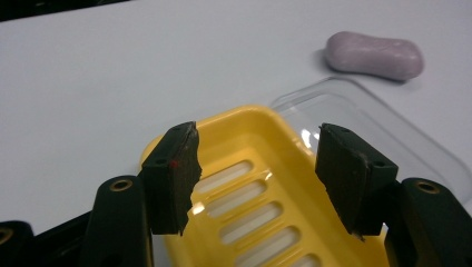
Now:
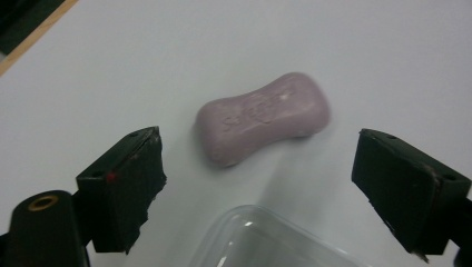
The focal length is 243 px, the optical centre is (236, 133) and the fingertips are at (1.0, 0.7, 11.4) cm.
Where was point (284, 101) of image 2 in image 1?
[395, 45]
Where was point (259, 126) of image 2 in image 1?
[374, 51]
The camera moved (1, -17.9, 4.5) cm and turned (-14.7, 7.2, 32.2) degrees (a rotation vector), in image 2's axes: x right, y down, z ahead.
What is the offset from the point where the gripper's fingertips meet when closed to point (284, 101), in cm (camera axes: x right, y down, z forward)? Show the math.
In image 1: (395, 45)
Lens distortion: small
Without the rotation = (395, 45) rotated by (14.7, -7.2, -32.2) degrees = (284, -100)
Disparity in y = -100 - 101 = -201 px
Pixels from centre = -100 - 133 = -233 px
Depth = (focal length · move down - pixels from centre · move ahead) / disparity = (243 · (-17.9) - (-233) · 4.5) / (-201) = (-4349.7 - (-1048.5)) / (-201) = -3301.2 / (-201) = 16.4 cm
Right of the camera = (x - centre x) · depth / focal length = (284 - 236) · 16.4 / 243 = 3.2 cm
Down from the camera = (y - centre y) · depth / focal length = (101 - 133) · 16.4 / 243 = -2.2 cm
From the fingertips = (right, down, depth) - fingertips = (3.2, -2.2, 16.4) - (1.0, 0.7, 11.4) = (2.2, -2.9, 5.0) cm
Would closing now pinch that exact spot? no
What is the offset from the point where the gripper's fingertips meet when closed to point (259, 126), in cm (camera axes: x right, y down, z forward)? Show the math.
In image 1: (374, 51)
Lens distortion: small
Without the rotation = (374, 51) rotated by (14.7, -7.2, -32.2) degrees = (268, -81)
Disparity in y = -81 - 126 = -207 px
Pixels from centre = -81 - 133 = -214 px
Depth = (focal length · move down - pixels from centre · move ahead) / disparity = (243 · (-17.9) - (-214) · 4.5) / (-207) = (-4349.7 - (-963)) / (-207) = -3386.7 / (-207) = 16.4 cm
Right of the camera = (x - centre x) · depth / focal length = (259 - 236) · 16.4 / 243 = 1.6 cm
Down from the camera = (y - centre y) · depth / focal length = (126 - 133) · 16.4 / 243 = -0.5 cm
From the fingertips = (right, down, depth) - fingertips = (1.6, -0.5, 16.4) - (1.0, 0.7, 11.4) = (0.6, -1.2, 5.0) cm
Would closing now pinch that exact spot? no
